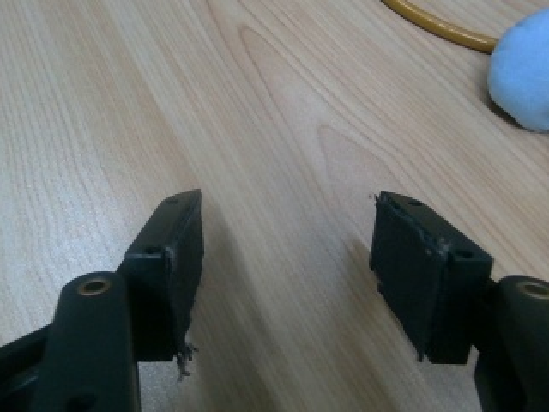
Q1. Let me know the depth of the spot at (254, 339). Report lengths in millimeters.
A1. approx. 100 millimeters

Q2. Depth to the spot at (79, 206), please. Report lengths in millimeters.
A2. approx. 115 millimeters

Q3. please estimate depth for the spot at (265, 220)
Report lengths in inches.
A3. approx. 4.6 inches

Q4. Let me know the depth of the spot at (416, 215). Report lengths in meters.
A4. approx. 0.082 meters

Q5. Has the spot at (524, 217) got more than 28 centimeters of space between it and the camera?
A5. no

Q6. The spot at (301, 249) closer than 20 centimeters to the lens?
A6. yes

